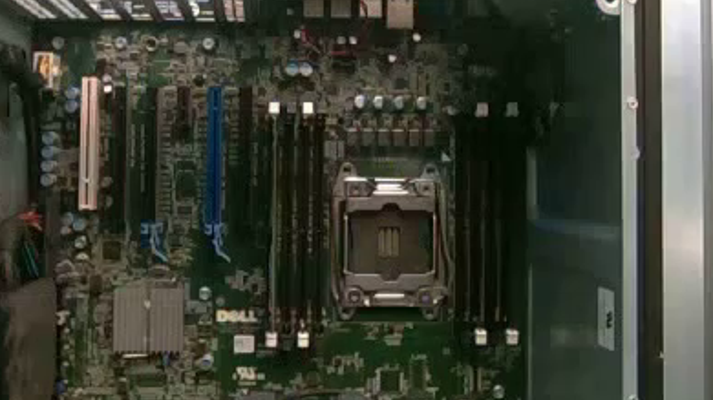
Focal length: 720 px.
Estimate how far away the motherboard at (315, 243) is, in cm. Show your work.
True size ~ 15.1 cm
Endpoints: (48, 249), (522, 239)
Size in the image = sqrt((522 - 48)**2 + (249 - 239)**2) = 474 px
Depth = focal length * true size / size in the image = 720 * 15.1 / 474 = 22.9 cm
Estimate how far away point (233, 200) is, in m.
0.23
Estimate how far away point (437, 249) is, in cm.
23.0
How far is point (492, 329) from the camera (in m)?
0.23
